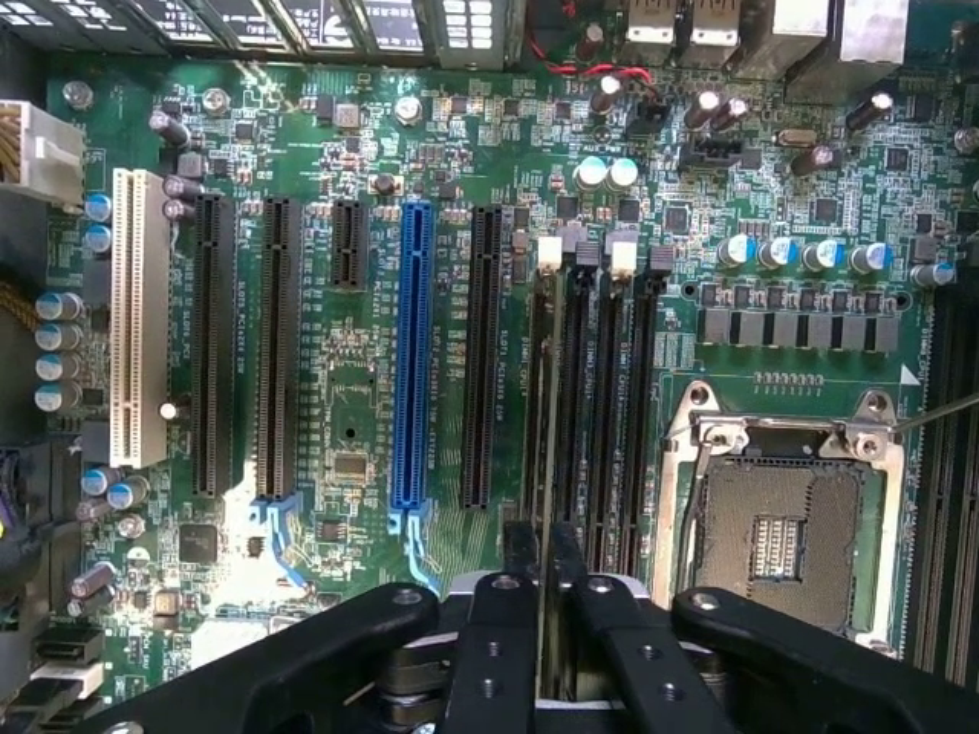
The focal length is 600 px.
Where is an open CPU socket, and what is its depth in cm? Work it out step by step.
Position in the image: (780, 526)
Opposite edges: (660, 500), (899, 519)
Apparent size = sqrt((899 - 660)^2 + (519 - 500)^2) = 240 px
Physical size: about 7.7 cm
Distance = focal length * physical size / apparent size = 600 * 7.7 / 240 = 19.2 cm
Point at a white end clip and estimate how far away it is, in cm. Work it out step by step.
Position in the image: (551, 256)
Opposite edges: (549, 236), (549, 274)
Apparent size = 274 - 236 = 38 px
Physical size: about 1.1 cm
Distance = focal length * physical size / apparent size = 600 * 1.1 / 38 = 17.4 cm
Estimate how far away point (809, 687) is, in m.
0.085
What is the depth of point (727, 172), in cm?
18.1
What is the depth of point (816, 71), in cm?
16.3
